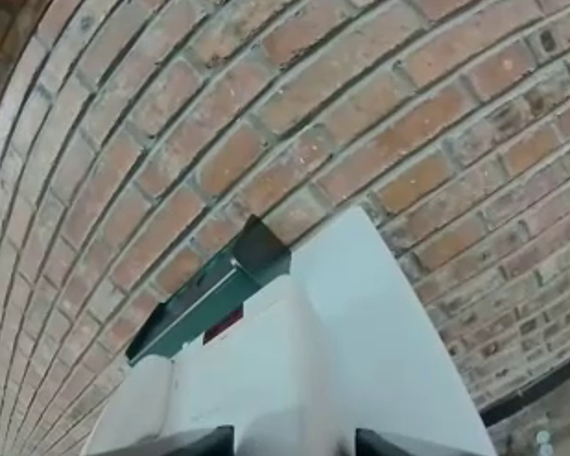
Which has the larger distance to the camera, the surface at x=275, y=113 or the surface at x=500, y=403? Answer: surface at x=500, y=403
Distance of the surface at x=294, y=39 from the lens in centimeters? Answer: 32.7
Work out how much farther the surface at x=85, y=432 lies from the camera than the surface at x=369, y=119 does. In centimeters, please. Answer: 36.3
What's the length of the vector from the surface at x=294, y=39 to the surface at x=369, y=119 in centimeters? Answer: 13.4
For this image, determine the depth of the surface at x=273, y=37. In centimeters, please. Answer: 32.8
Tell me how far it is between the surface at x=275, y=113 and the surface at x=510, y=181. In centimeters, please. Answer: 34.7
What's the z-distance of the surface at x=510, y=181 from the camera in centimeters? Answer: 35.6
